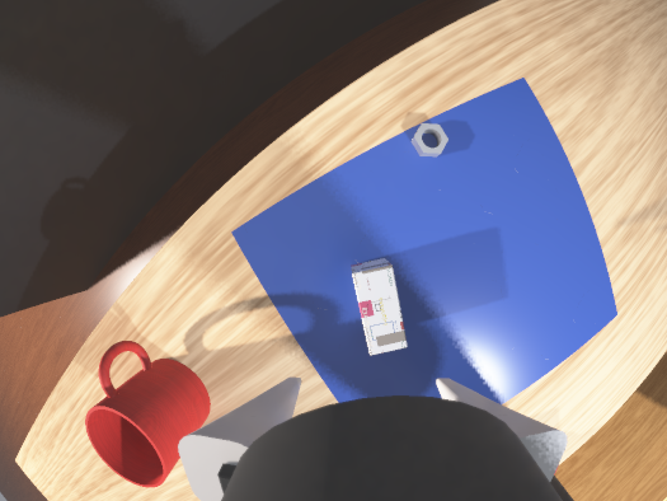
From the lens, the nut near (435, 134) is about 0.248 metres away.
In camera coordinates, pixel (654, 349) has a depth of 0.258 metres.
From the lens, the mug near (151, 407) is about 0.203 metres away.
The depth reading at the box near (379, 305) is 0.220 metres.
